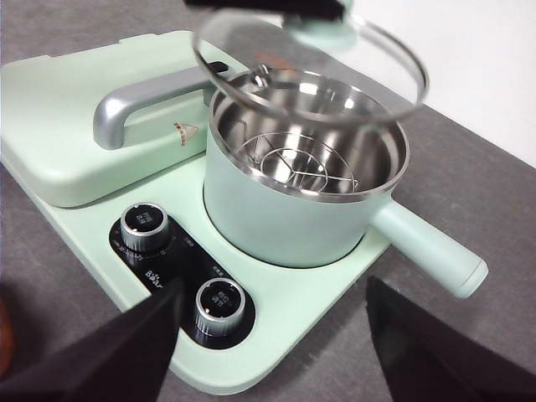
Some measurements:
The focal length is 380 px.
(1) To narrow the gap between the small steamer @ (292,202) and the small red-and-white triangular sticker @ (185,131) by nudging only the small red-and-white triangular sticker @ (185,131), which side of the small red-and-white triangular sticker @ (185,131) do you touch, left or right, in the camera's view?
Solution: left
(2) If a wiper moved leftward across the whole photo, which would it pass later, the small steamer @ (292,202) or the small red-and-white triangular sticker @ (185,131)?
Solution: the small red-and-white triangular sticker
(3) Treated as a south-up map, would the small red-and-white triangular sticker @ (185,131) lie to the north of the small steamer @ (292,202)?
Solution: no
